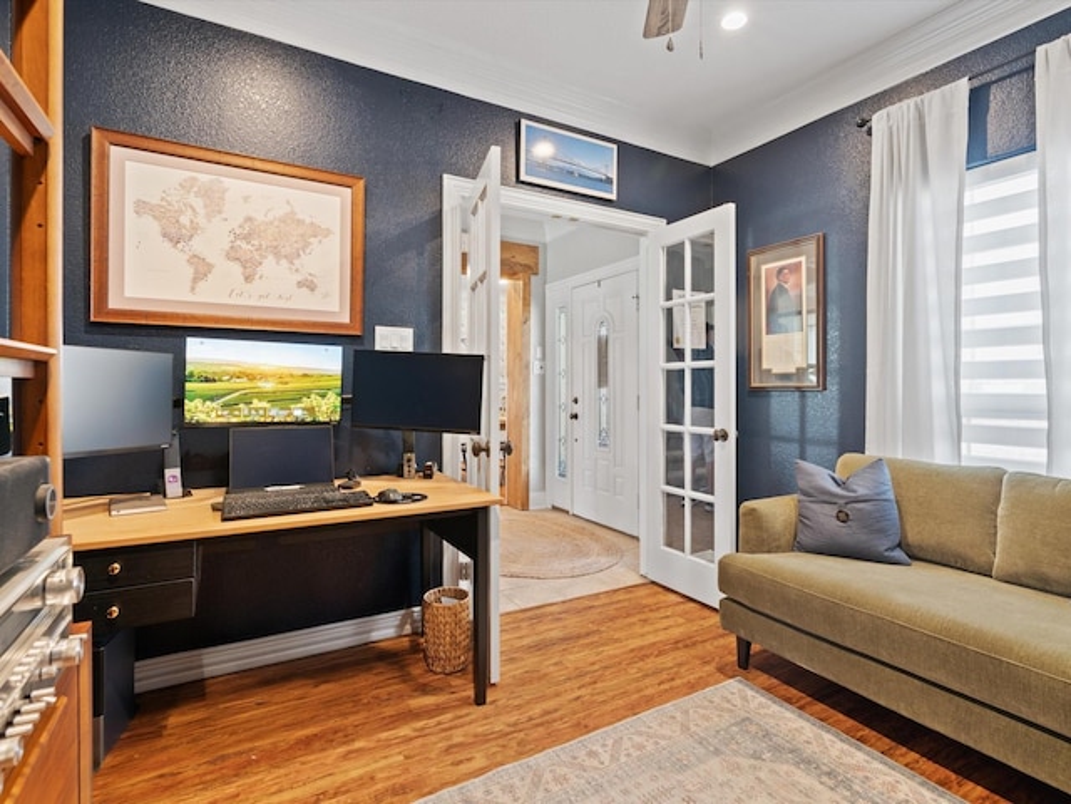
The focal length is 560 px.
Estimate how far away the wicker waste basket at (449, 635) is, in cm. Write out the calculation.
Opposite edges: (447, 586), (447, 674)
Real span ≈ 36.1 cm
Span in the image = 674 - 586 = 88 px
Depth = focal length · real span / span in the image = 560 · 36.1 / 88 = 229.7 cm
